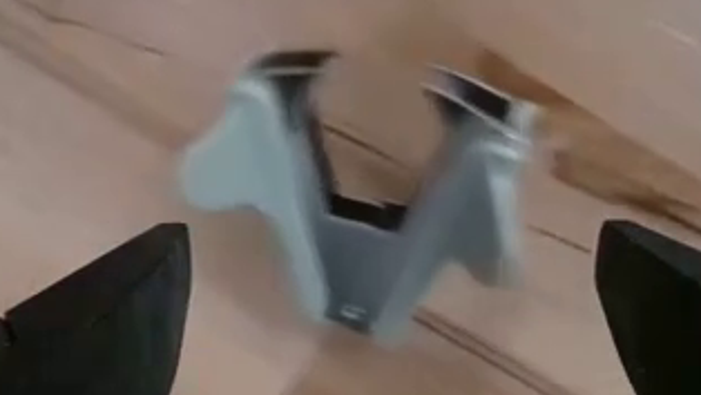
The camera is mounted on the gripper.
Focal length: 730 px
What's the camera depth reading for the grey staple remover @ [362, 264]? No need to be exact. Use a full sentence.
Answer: The grey staple remover @ [362, 264] sits 122 millimeters from the camera.
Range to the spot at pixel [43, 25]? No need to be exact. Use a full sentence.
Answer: The estimated depth of the spot at pixel [43, 25] from the camera is 139 millimeters.
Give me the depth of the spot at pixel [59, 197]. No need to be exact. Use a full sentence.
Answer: From the viewpoint of this photo, the spot at pixel [59, 197] is 153 millimeters away.
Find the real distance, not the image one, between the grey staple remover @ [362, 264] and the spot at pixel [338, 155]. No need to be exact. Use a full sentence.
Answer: The 3D distance between the grey staple remover @ [362, 264] and the spot at pixel [338, 155] comes to 23 millimeters.
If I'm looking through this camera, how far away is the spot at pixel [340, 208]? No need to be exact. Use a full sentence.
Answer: In camera coordinates, the spot at pixel [340, 208] has a depth of 120 millimeters.
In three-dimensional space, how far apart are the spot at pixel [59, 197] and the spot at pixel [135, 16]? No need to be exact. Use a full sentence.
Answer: A string stretched from the spot at pixel [59, 197] to the spot at pixel [135, 16] would measure 45 millimeters.
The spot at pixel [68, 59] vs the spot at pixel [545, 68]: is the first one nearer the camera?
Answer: no
